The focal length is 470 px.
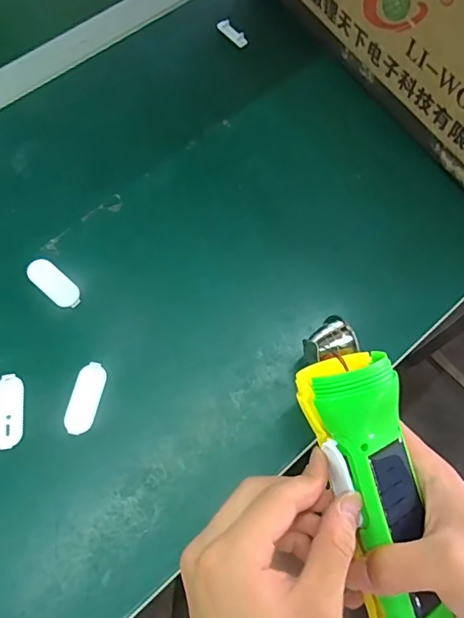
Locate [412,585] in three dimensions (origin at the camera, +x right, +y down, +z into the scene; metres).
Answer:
(0.085, 0.131, 0.223)

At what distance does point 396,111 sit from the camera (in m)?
0.424

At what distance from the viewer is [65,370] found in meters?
0.344

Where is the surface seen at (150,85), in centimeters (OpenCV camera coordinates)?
(-7.5, -20.6, 43.5)

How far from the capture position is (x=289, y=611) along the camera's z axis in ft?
0.668

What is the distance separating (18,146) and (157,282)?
0.611 feet

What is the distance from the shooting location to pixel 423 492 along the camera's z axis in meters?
0.257

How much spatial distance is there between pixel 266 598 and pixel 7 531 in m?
0.192

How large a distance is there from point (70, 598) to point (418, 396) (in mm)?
950

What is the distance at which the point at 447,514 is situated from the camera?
240 mm

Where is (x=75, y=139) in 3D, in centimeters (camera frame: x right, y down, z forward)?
(-13.9, -15.0, 41.9)

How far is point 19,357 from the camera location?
0.346 meters

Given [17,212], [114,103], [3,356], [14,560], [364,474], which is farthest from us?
[114,103]

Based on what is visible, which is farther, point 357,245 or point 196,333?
point 357,245

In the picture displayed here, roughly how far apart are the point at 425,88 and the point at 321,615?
0.374 metres

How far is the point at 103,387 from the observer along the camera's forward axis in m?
0.339

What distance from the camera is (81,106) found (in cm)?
43.1

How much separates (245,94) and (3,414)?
345 mm

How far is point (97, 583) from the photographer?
29.5 cm

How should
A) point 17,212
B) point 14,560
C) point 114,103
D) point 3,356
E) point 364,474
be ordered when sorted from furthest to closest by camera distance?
point 114,103 → point 17,212 → point 3,356 → point 14,560 → point 364,474

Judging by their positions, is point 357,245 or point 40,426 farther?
point 357,245

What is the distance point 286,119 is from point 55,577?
403 mm

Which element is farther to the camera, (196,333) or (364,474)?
(196,333)
